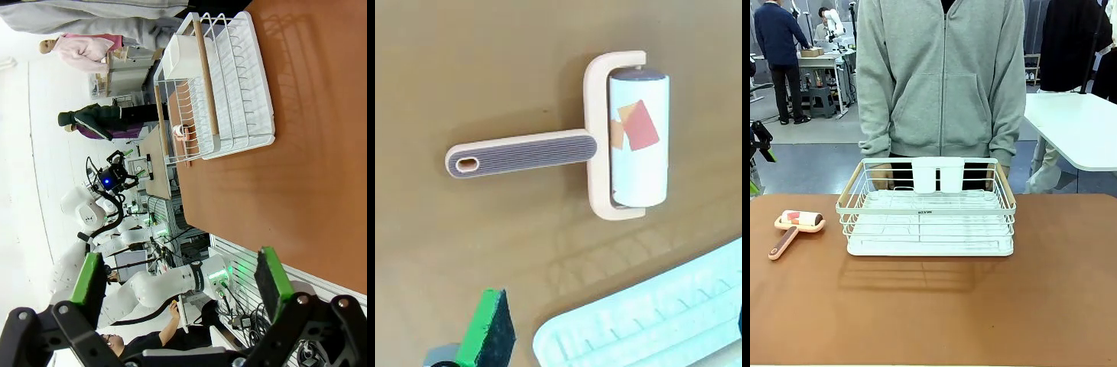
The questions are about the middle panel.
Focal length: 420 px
Compared with point column 465, row 310, is the lint roller at column 599, row 142 farther from the camera? Yes or no?
No
Does point column 633, row 354 lie beyond 30 cm of the camera? Yes or no?
Yes
What is the distance between the camera and point column 501, row 89?
30.1 cm
Let me know whether point column 467, row 109 is farther from the camera than 16 cm. Yes or no?
Yes
distance from camera to point column 493, row 141?
30.5 cm
Depth of point column 534, row 143 from the viewer?
29.8 cm
Give an estimate of the distance between point column 465, row 310 and the lint roller at column 599, row 142.
19.1 cm
